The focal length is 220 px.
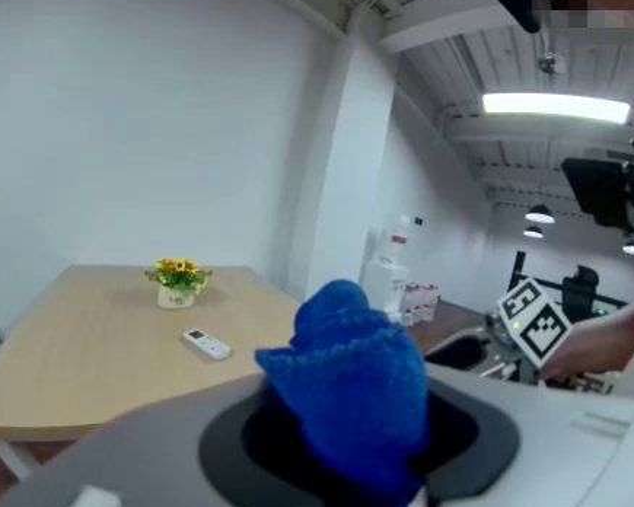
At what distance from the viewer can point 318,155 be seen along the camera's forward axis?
1.379m

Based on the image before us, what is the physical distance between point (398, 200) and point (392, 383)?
2.384 m

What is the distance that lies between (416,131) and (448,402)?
2767mm

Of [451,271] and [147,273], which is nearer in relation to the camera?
[147,273]

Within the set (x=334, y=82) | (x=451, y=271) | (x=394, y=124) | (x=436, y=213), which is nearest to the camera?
(x=334, y=82)

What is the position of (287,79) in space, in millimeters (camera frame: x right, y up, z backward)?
(-212, 1135, -1219)

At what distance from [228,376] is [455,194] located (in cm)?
375.2

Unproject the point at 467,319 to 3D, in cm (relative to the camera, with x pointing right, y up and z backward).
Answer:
(251.2, -113.5, -312.8)

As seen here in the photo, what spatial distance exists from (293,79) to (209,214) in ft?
3.398

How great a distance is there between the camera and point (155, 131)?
900 millimetres

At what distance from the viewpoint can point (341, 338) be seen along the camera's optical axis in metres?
0.074

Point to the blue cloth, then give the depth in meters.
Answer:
(350, 386), 0.064 meters

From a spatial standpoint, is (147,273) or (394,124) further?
(394,124)

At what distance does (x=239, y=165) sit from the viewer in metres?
1.217

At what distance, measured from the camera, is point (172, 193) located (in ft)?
3.400

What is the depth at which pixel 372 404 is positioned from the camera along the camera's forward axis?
6.3cm

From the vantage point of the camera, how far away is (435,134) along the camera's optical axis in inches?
93.84

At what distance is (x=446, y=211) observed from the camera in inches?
116.31
